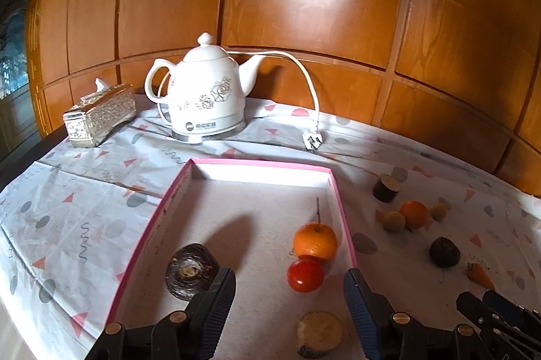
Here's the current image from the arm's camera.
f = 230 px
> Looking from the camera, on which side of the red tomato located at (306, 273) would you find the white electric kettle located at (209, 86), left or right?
Left
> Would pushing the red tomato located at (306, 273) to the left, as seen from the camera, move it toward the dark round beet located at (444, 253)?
No
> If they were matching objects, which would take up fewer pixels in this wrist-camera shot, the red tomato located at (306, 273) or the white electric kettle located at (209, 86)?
The white electric kettle
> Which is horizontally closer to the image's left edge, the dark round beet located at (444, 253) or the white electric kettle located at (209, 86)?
The white electric kettle
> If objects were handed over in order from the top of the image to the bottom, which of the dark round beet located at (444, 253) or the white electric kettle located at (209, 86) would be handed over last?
The dark round beet
